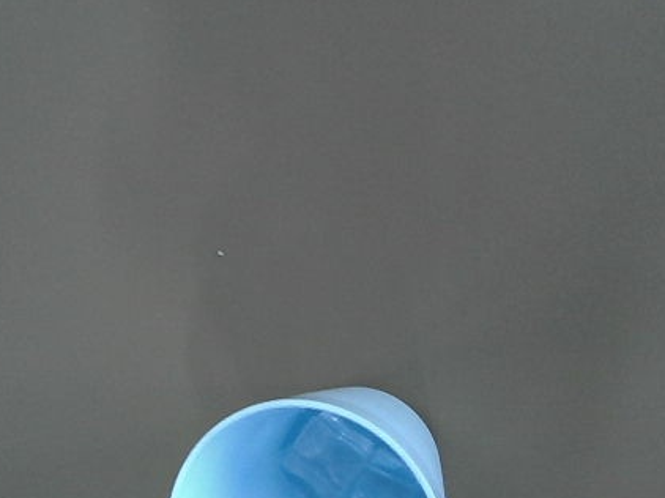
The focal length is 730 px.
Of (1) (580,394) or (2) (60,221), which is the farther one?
(2) (60,221)

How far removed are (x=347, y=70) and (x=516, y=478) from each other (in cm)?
15.6

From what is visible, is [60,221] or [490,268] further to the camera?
[60,221]

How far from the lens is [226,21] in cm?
28.0

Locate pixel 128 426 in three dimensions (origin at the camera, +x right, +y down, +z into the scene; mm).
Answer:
(-82, 71, 286)

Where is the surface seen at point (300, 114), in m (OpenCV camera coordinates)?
(-0.012, -0.050, 0.272)

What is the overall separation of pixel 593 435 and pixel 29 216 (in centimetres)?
23.2

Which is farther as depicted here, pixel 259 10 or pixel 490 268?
pixel 259 10

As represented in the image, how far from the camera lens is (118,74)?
0.290m

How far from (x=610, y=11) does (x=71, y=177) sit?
0.686ft

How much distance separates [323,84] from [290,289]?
0.252ft

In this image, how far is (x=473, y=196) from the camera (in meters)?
0.258

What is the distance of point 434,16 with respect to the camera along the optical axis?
0.262 metres

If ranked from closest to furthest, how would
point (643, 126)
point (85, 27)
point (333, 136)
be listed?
1. point (643, 126)
2. point (333, 136)
3. point (85, 27)

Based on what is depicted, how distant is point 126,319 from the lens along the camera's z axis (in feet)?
0.942

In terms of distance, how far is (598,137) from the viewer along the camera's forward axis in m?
0.249

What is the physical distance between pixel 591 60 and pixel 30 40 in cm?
21.9

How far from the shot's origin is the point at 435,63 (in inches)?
10.29

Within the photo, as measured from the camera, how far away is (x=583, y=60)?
0.821 ft

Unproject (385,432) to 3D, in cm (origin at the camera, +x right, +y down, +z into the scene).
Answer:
(1.3, 4.7, 18.5)

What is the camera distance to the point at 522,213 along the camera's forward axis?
254 mm

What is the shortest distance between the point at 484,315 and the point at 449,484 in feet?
0.199

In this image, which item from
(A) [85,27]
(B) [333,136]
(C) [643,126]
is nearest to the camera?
(C) [643,126]
